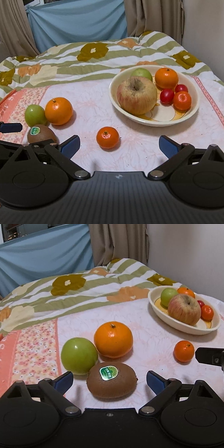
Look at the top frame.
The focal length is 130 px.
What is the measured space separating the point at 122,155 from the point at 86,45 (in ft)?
3.301

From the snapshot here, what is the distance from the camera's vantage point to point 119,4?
3.381 feet

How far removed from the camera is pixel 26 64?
966mm

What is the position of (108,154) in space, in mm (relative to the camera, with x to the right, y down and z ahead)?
(-7, 70, 204)

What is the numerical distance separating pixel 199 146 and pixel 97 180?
0.209 metres

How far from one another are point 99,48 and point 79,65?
20.2 centimetres

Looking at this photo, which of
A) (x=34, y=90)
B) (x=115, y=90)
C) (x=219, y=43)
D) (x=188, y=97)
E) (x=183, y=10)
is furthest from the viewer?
(x=183, y=10)

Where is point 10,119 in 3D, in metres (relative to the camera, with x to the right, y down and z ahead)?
(-0.296, 0.027, 0.290)

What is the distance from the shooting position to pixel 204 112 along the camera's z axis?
23.1 centimetres

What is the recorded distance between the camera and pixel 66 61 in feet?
2.939

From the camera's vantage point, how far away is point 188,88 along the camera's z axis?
0.855 ft

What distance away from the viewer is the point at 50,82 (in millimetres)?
751

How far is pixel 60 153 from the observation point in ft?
0.255

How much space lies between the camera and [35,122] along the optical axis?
233 millimetres

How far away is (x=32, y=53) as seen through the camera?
4.011 feet

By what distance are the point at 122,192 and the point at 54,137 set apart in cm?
20.5

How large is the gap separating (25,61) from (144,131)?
1396 millimetres

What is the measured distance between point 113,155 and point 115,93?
0.440 ft

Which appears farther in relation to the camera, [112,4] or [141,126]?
[112,4]

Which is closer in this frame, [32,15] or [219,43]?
[219,43]

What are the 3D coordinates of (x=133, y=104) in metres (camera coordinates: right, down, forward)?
(0.035, -0.013, 0.206)

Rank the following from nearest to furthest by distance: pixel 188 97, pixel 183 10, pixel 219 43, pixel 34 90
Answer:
1. pixel 188 97
2. pixel 34 90
3. pixel 219 43
4. pixel 183 10
